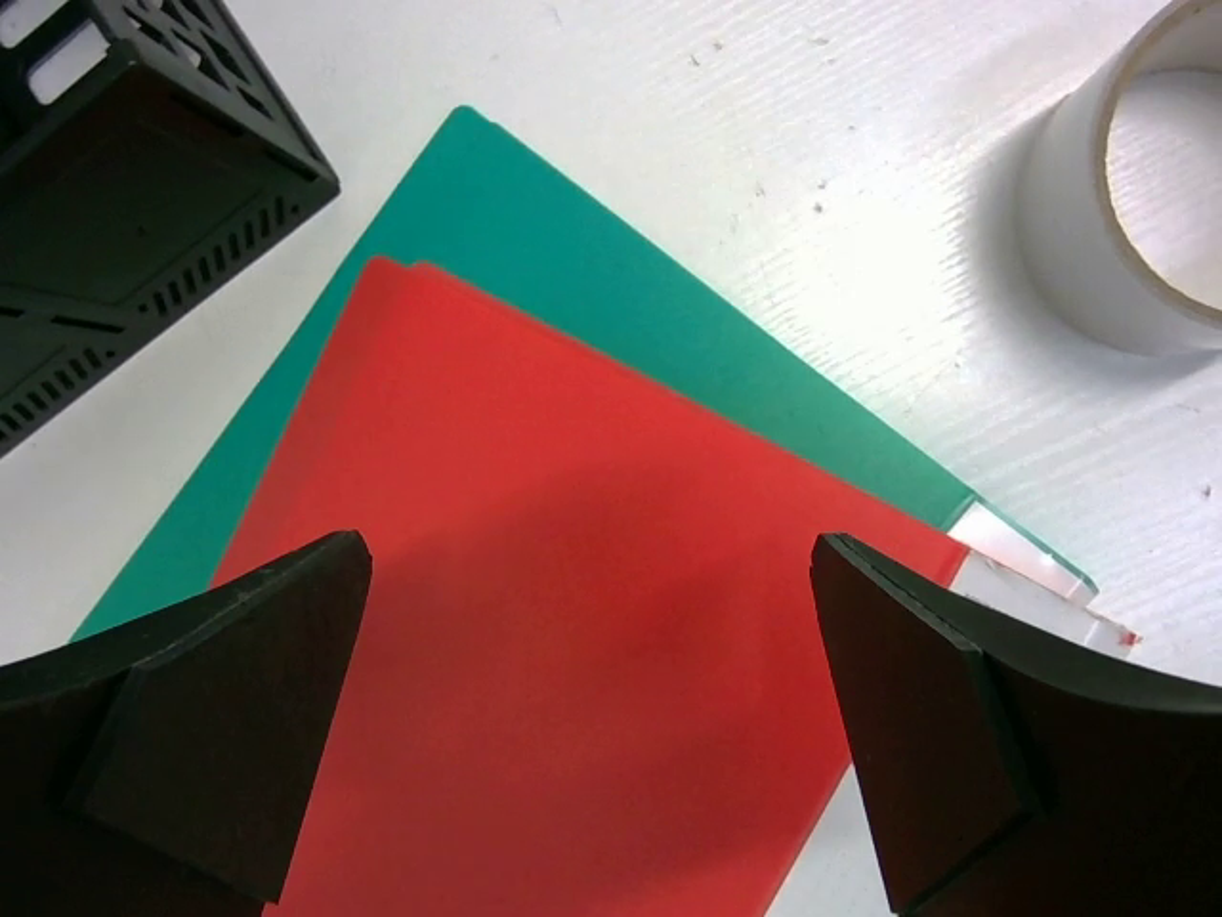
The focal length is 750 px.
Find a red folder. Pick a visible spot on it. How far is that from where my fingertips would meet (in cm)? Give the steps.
Where the fingertips would meet: pixel (586, 550), depth ~ 14.9 cm
Red folder: pixel (587, 725), depth ~ 22.0 cm
Forward = object depth - fingertip depth = 22.0 - 14.9 = 7.1 cm
Right of the fingertips ~ -0.3 cm
Down from the fingertips ~ 5.9 cm
Distance = sqrt(forward**2 + right**2 + down**2) = sqrt(7.1**2 + (-0.3)**2 + 5.9**2) = 9.2 cm
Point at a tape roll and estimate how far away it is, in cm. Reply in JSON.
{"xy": [1093, 276], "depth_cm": 18.6}
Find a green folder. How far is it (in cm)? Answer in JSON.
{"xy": [482, 209], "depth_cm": 23.7}
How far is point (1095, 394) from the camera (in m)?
0.213
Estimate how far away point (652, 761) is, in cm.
21.3
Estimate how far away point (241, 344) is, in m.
0.252
